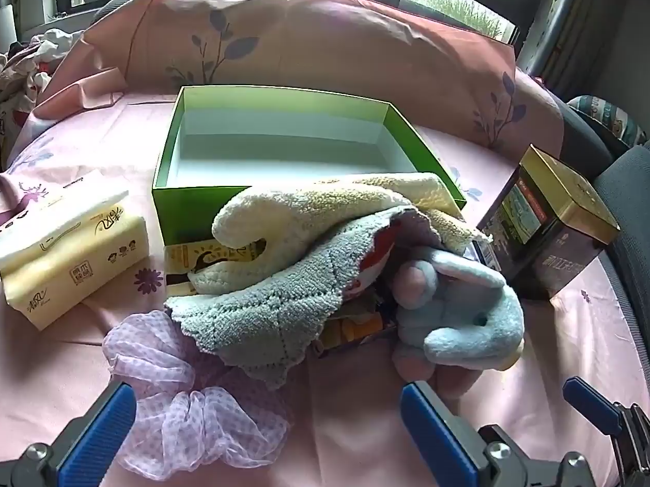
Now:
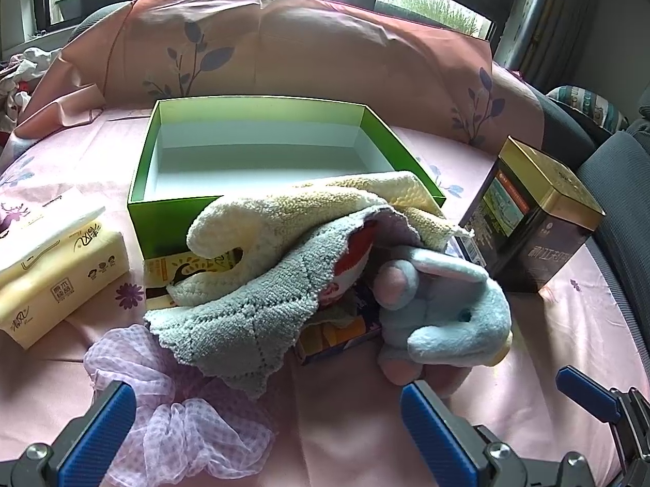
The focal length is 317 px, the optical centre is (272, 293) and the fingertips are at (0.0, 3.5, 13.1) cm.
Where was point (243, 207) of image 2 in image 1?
[272, 199]
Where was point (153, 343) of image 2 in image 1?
[174, 330]
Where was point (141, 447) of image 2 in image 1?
[159, 433]
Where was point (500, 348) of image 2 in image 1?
[512, 354]
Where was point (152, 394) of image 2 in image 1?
[172, 381]
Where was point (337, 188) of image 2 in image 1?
[364, 186]
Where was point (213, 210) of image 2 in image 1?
[241, 200]
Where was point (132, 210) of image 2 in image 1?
[156, 196]
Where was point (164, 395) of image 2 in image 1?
[183, 382]
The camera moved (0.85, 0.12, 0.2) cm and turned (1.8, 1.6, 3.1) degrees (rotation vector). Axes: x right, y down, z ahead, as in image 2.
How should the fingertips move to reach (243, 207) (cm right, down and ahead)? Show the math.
Same point in image 1: (272, 199)
Lens distortion: too large to triangulate
Depth by eye ≈ 16.7 cm
Right of the camera ≈ -1.5 cm
Down from the camera ≈ -4.7 cm
Offset = (right, down, depth) - fingertips = (-1.5, -4.7, 16.7) - (0.0, 3.5, 13.1) = (-1.5, -8.2, 3.6) cm
Between the fingers? no
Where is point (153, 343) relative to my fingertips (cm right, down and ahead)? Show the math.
Same point in image 1: (174, 330)
Lens distortion: too large to triangulate
Depth by eye ≈ 17.7 cm
Right of the camera ≈ -7.0 cm
Down from the camera ≈ 2.9 cm
Offset = (right, down, depth) - fingertips = (-7.0, 2.9, 17.7) - (0.0, 3.5, 13.1) = (-7.0, -0.6, 4.6) cm
Between the fingers? no
